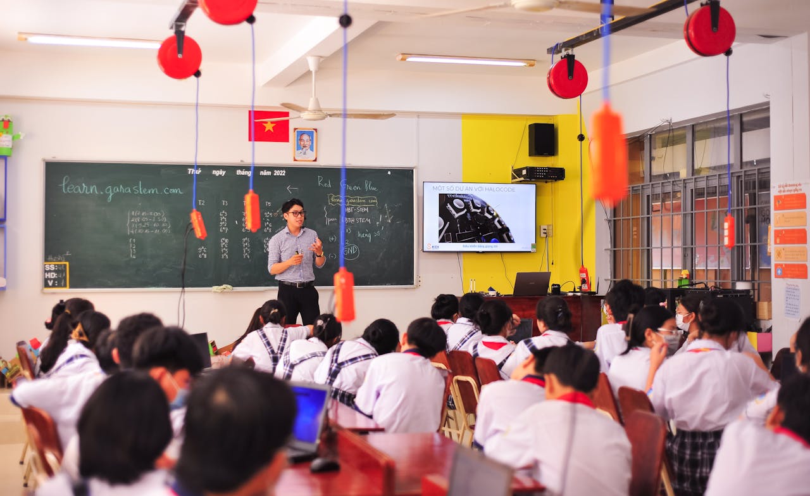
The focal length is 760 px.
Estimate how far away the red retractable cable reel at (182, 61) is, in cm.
454.7
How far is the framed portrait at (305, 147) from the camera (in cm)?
803.1
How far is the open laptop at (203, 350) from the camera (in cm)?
479.7
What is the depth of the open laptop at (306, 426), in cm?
262.5
